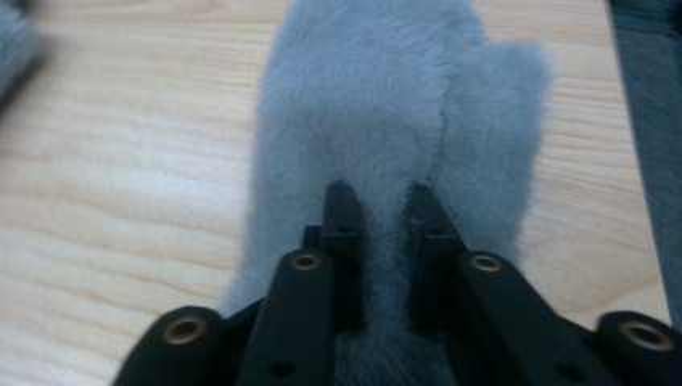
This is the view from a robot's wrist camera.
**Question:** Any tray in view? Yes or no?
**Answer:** no

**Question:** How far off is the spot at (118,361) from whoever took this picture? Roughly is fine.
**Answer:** The camera is 11 cm from the spot at (118,361).

